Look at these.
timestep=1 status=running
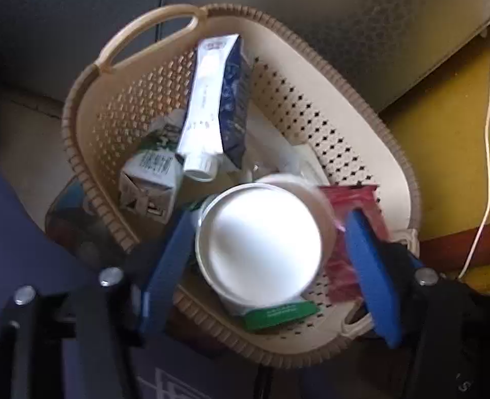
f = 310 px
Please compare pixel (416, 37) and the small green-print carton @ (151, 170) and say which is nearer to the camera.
the small green-print carton @ (151, 170)
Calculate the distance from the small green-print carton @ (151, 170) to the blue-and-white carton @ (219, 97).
84 millimeters
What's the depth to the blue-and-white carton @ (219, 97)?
253 millimeters
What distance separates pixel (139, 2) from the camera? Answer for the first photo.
330 millimeters
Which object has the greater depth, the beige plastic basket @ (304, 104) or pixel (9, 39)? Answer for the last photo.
pixel (9, 39)
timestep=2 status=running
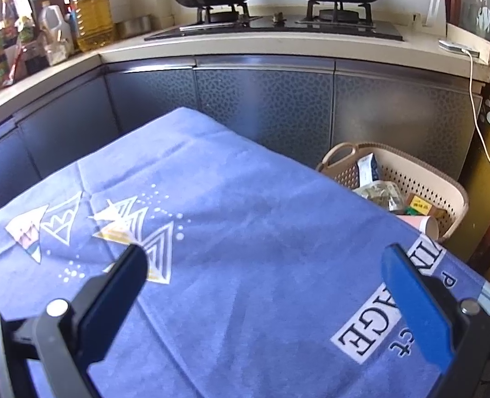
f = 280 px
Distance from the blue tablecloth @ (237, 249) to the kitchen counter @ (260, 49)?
498 millimeters
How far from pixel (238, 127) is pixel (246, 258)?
557 millimeters
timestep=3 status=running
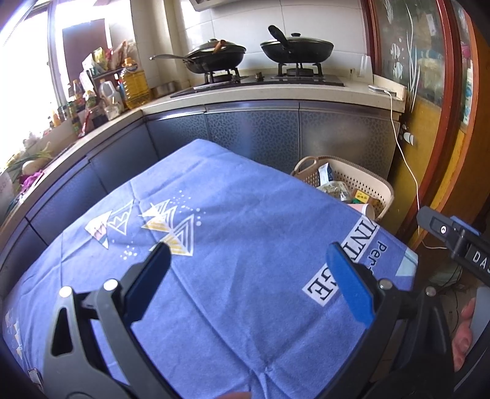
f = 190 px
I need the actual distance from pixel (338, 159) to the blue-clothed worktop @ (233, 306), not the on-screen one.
542 millimeters
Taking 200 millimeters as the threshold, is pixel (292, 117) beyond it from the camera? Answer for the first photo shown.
yep
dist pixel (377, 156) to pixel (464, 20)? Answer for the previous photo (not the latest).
567 millimeters
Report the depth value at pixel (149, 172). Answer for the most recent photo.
432 millimeters
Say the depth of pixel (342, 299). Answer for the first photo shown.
245 millimeters
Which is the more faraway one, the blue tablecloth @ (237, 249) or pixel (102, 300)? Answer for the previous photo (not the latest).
the blue tablecloth @ (237, 249)
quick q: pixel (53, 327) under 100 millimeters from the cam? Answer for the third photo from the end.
yep
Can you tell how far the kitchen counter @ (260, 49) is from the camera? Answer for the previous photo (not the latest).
588 millimeters
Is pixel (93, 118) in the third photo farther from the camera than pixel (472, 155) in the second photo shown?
yep
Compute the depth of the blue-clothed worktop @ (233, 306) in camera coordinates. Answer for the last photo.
197 millimeters
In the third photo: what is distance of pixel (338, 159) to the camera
564 millimeters
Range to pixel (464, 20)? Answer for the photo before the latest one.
534 millimeters
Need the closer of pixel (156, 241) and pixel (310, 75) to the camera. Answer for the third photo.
pixel (156, 241)
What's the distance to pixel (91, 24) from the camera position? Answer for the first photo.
380 millimeters
